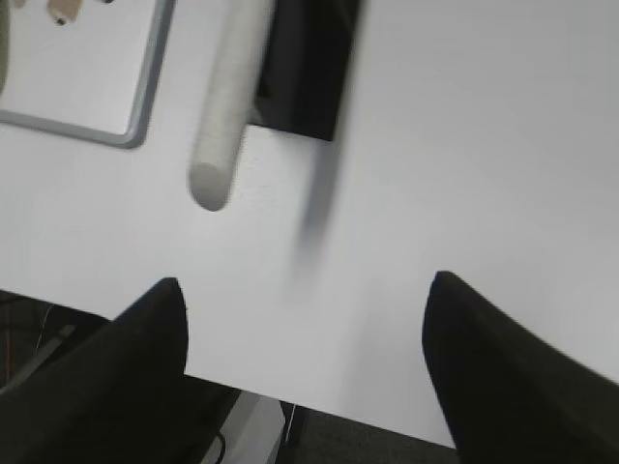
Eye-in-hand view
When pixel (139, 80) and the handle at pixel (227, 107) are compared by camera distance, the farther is pixel (139, 80).
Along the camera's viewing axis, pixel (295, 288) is 338 millimetres out.
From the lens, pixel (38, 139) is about 351 millimetres away.
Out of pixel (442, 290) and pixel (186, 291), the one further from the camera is pixel (186, 291).
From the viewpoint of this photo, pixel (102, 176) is 348 millimetres away.
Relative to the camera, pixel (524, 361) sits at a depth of 79 millimetres.
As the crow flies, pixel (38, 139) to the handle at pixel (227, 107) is 291 millimetres.
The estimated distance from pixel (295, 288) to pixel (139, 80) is 188 millimetres.
